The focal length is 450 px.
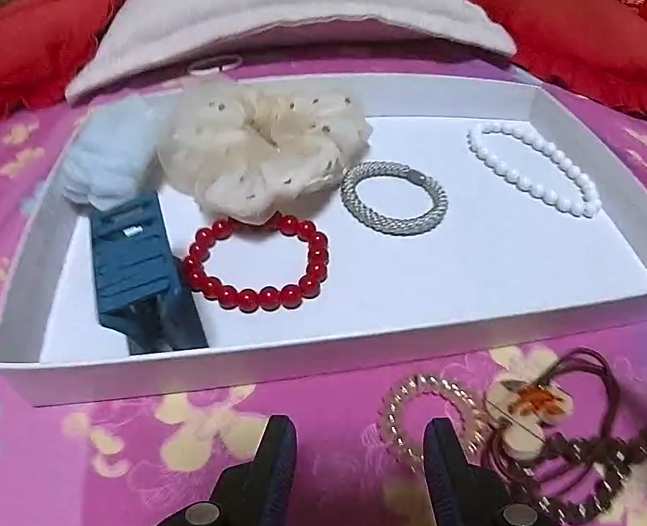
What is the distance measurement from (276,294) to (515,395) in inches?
4.15

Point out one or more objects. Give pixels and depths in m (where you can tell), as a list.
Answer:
- red bead bracelet (257, 263)
- flower charm (540, 410): 0.148 m
- silver bracelet (395, 197)
- blue box (138, 263): 0.147 m
- white bead bracelet (536, 168)
- white tray (246, 372): 0.158 m

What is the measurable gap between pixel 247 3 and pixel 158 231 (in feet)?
0.971

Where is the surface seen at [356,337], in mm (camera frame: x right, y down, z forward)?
(11, 25, 149)

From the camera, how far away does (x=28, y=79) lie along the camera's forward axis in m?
0.357

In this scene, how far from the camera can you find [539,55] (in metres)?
0.422

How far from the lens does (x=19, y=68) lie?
0.350 m

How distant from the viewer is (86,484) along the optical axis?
136mm

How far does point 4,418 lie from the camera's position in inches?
5.97

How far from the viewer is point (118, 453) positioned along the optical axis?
0.480 ft

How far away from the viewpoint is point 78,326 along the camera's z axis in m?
0.186

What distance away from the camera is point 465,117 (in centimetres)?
32.4

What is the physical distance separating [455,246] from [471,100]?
156 mm

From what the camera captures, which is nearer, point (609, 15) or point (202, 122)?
point (202, 122)

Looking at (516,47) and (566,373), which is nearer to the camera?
(566,373)

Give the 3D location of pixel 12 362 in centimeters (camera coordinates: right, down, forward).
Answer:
(-12.8, 3.5, 14.9)

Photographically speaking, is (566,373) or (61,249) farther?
(61,249)

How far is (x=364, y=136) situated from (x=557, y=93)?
0.268 m
